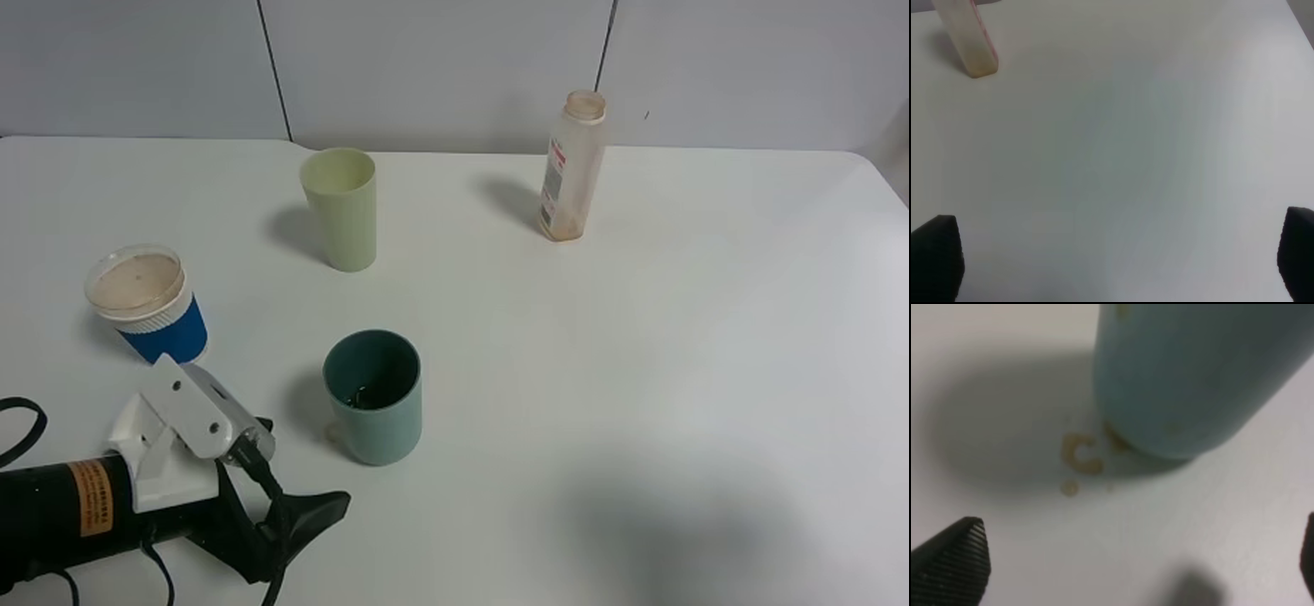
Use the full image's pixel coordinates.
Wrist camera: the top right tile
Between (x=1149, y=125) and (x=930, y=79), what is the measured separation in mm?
257

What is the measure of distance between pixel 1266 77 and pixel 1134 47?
155 mm

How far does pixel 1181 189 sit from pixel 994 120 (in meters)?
0.200

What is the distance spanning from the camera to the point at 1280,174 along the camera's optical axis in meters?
0.282

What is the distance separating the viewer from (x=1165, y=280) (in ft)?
0.767

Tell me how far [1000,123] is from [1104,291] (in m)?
0.192

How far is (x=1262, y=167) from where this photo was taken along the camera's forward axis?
287mm

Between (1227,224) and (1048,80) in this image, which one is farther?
(1048,80)

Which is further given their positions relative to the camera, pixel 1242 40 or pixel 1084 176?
pixel 1242 40

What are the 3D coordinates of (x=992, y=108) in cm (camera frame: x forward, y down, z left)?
(33.7, -3.4, 12.7)

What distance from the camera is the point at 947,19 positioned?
310 millimetres

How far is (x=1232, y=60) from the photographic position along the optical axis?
0.371 meters

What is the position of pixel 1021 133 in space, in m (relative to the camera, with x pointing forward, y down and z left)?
(0.316, -0.007, 0.091)

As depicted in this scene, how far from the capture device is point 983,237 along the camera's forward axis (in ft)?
0.838

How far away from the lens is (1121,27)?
16.29 inches

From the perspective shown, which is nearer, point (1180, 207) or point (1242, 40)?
point (1180, 207)

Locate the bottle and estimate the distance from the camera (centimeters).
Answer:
[968, 38], 32.9 centimeters

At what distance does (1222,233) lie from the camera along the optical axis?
0.830 ft
